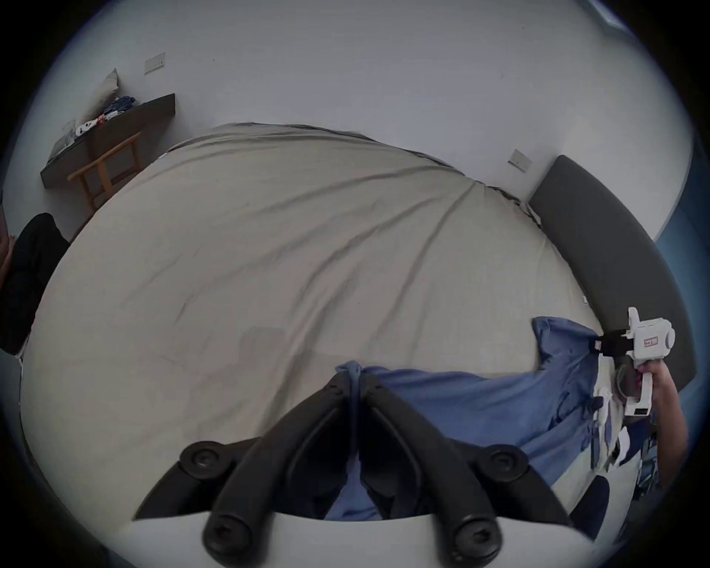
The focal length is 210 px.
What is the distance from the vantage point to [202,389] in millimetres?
177

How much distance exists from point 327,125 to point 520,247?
98.6cm

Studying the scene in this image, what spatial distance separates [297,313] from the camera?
0.871 ft

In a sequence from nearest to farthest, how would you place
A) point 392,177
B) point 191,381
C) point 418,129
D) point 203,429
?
point 203,429
point 191,381
point 392,177
point 418,129

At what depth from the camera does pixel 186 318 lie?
0.713 feet

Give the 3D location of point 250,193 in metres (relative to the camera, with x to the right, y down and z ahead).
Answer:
(-0.229, -0.200, 0.395)

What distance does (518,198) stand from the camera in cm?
105.9

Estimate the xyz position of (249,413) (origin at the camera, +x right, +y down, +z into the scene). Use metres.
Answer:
(-0.113, 0.139, 0.180)

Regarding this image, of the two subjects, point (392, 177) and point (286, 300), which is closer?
point (286, 300)

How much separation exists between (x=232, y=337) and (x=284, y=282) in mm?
105

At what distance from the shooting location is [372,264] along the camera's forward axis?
348mm

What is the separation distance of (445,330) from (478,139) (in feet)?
3.675

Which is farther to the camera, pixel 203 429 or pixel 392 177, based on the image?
pixel 392 177

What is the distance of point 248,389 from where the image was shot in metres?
0.195

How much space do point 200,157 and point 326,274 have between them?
2.030 ft

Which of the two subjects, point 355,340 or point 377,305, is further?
point 377,305

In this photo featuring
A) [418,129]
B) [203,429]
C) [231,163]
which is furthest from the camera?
[418,129]

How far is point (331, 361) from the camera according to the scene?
0.787 ft

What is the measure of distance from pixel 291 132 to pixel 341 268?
2.542 ft

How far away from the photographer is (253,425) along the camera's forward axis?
0.174 meters

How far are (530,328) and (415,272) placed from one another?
32.3 cm

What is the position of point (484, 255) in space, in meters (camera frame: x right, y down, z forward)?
(0.335, -0.076, 0.475)

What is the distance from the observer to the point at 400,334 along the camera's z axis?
284mm
